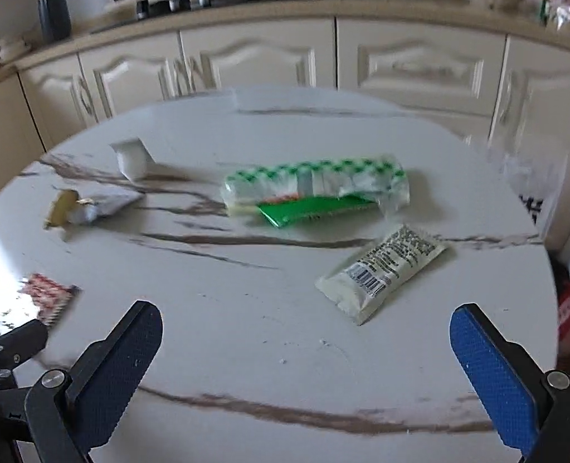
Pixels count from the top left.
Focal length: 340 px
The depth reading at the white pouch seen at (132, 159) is 302mm.
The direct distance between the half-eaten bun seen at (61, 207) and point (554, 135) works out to 1061mm.
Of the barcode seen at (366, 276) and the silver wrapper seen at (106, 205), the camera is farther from the silver wrapper.
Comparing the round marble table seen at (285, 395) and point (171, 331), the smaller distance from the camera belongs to the round marble table seen at (285, 395).
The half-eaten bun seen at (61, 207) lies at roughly 262mm from the camera.
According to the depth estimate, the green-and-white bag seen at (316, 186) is 252mm from the camera.
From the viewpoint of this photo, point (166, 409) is 155mm away.
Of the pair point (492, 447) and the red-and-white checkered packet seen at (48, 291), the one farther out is the red-and-white checkered packet seen at (48, 291).
